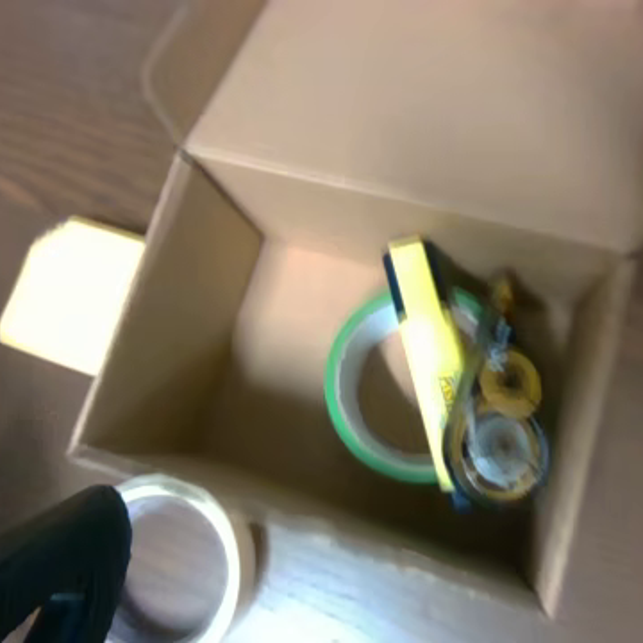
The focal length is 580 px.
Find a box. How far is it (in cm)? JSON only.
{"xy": [470, 124], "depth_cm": 24.0}
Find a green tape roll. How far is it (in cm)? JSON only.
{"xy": [372, 324], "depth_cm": 28.9}
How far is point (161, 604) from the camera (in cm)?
30.6
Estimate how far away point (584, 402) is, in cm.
21.8
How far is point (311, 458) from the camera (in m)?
0.31
